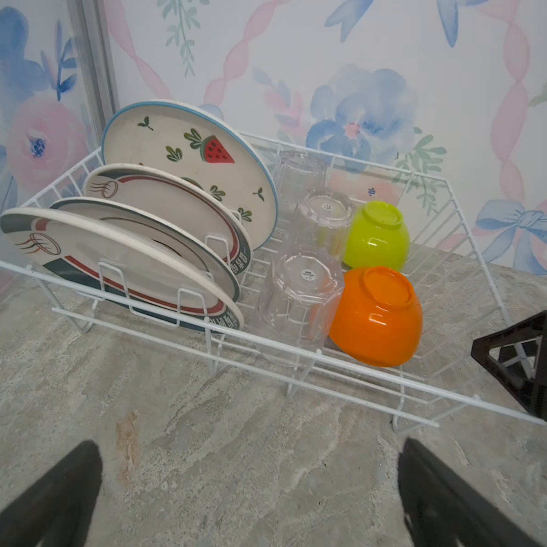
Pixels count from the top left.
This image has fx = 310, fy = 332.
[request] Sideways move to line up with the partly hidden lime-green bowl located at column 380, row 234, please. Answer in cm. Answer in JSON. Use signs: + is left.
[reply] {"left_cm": -17.5}
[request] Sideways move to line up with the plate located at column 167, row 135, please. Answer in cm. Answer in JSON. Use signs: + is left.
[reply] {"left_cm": 7.7}
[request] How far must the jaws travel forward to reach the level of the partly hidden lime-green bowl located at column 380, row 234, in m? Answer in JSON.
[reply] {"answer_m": 0.319}
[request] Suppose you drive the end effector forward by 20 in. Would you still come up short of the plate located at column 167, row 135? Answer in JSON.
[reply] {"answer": false}
